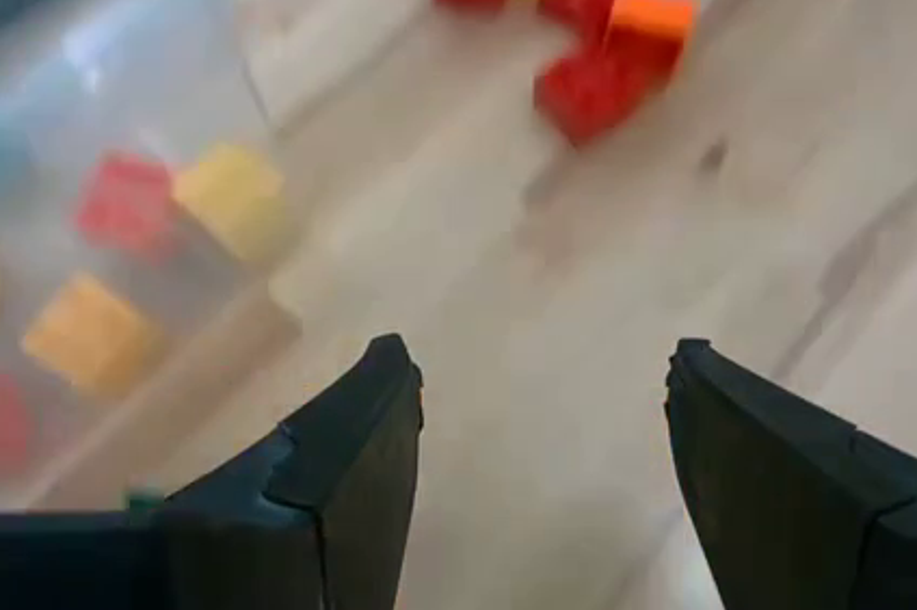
Operator: To tow the yellow block at column 228, row 189 closer to the centre of the photo, which side of it should the rope be tied to, left or right? Format: JSON
Robot: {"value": "right"}
Operator: To put the yellow cube at column 94, row 338 dead centre, is aiming the camera a bit more to the right the correct fix? Format: JSON
Robot: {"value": "no"}
